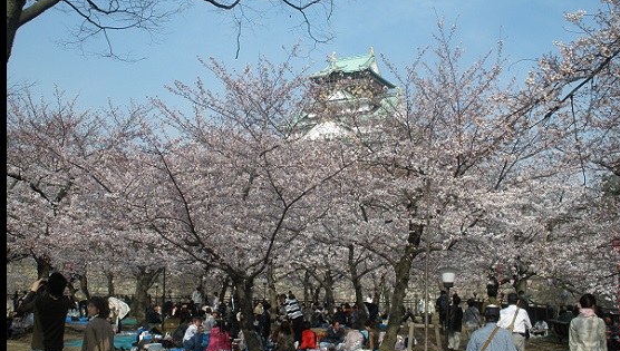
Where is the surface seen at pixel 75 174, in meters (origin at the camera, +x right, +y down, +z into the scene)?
(-6.39, -0.03, 16.28)

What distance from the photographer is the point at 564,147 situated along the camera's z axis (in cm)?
1273

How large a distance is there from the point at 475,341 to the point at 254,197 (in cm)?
863

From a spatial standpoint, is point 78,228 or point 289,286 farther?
point 289,286

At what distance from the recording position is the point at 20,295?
2112 centimetres

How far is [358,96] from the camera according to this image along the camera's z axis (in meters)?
15.1

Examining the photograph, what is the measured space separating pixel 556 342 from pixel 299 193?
9885 millimetres

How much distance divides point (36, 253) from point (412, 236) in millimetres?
9388

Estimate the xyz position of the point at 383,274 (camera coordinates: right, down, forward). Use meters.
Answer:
(2.38, 3.24, 19.38)

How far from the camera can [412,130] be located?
45.0ft

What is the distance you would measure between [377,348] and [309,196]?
12.7 feet

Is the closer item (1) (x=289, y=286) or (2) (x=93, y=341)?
(2) (x=93, y=341)

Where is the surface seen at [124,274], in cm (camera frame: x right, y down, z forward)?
(-869, 465, 2793)

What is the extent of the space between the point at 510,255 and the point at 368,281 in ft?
63.1

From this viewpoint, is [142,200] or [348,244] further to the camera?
[348,244]

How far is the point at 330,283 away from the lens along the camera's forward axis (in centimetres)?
2148

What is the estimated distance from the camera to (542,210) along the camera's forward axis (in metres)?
17.8

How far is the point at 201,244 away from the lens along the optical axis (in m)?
11.0

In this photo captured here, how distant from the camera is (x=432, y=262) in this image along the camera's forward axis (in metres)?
16.1

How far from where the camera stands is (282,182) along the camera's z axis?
1226cm

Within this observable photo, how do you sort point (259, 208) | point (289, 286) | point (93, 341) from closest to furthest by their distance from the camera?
point (93, 341) < point (259, 208) < point (289, 286)

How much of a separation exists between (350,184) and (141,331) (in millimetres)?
6487

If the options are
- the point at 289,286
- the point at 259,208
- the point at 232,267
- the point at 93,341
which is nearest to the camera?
the point at 93,341
